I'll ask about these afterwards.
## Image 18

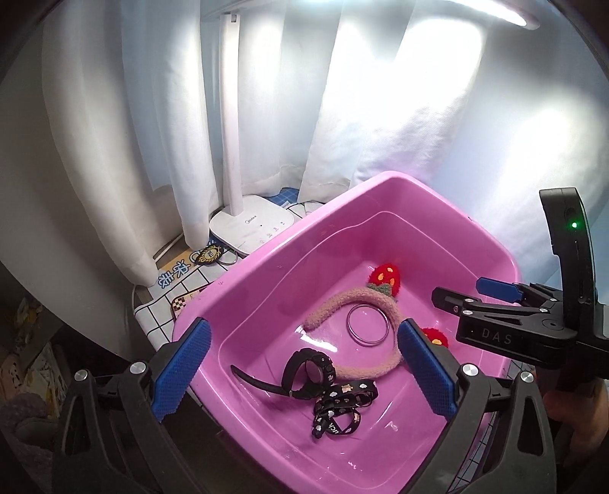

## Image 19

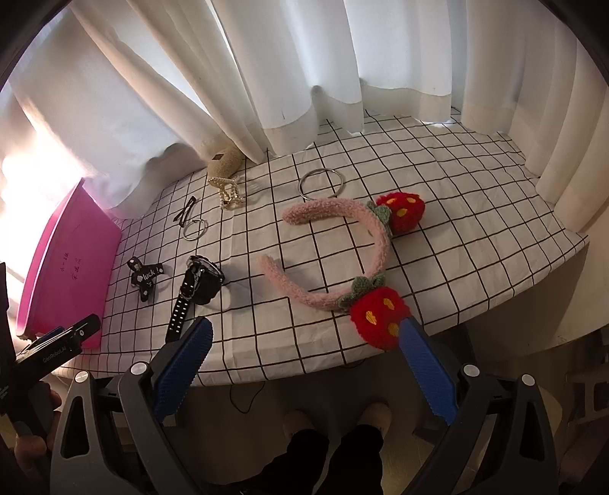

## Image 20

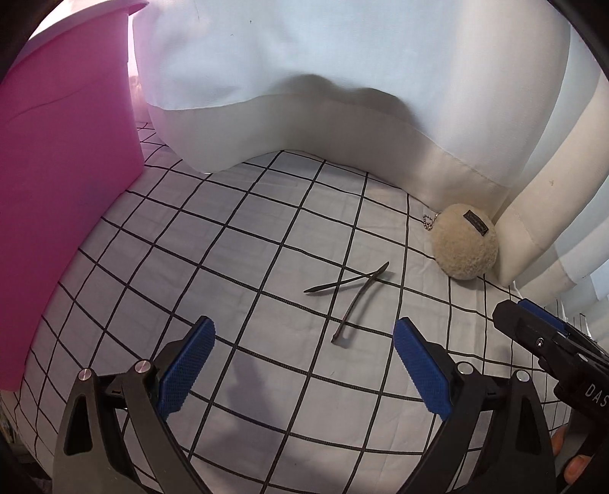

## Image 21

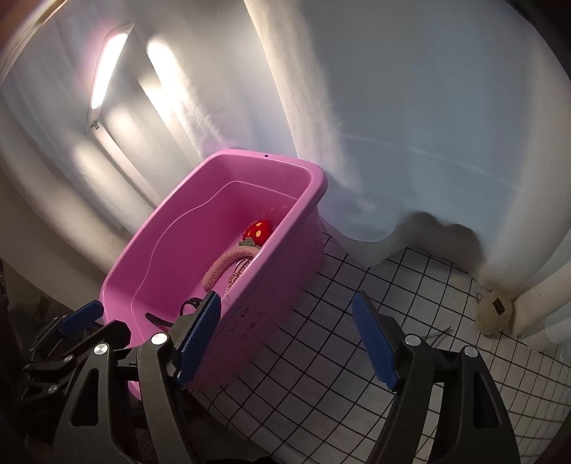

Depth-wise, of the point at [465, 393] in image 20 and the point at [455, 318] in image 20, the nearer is the point at [465, 393] in image 20.
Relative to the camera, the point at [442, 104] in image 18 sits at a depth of 19 centimeters.
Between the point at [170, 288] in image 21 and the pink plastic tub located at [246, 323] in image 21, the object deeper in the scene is the point at [170, 288] in image 21.
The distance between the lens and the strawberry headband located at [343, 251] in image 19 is 29 centimeters.
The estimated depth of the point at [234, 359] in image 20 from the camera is 12 centimeters.
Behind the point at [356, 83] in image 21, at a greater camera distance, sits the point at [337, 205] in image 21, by 14 centimeters.
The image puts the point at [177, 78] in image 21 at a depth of 22 centimeters.
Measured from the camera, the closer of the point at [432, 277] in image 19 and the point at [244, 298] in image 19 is the point at [432, 277] in image 19.
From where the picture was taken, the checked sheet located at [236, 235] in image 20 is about 17 centimeters away.
